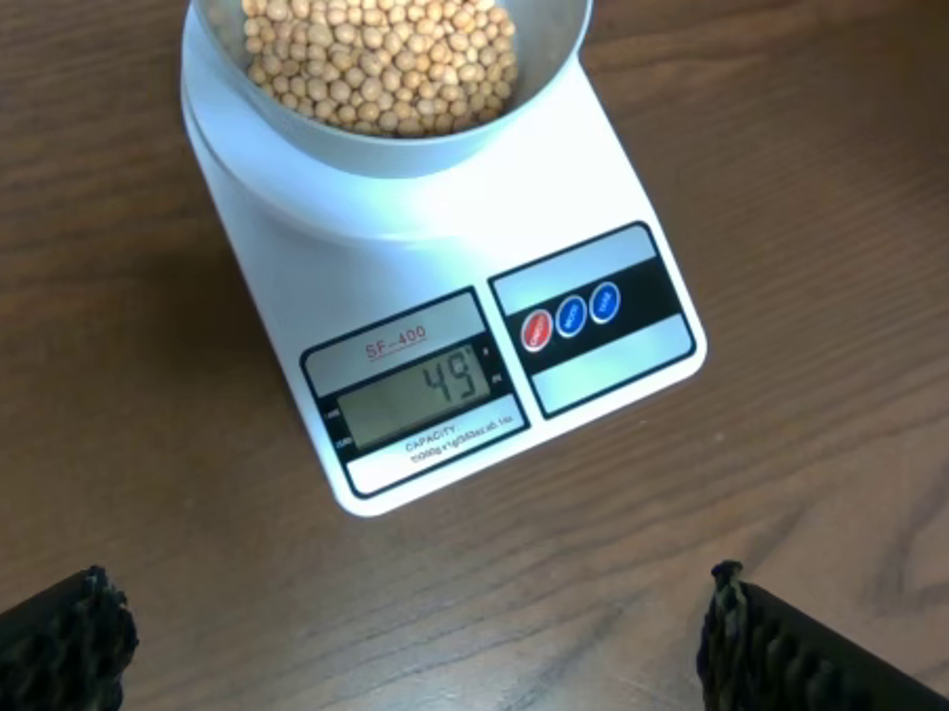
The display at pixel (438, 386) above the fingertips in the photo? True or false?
True.
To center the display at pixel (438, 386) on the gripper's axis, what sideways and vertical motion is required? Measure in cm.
right by 0.6; down by 3.6
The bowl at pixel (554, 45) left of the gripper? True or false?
False.
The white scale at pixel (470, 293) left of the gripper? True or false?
False.
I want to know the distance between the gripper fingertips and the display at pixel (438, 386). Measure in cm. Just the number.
15.0
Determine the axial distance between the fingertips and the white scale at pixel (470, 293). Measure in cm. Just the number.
16.4
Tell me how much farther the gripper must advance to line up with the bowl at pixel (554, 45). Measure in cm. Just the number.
16.7
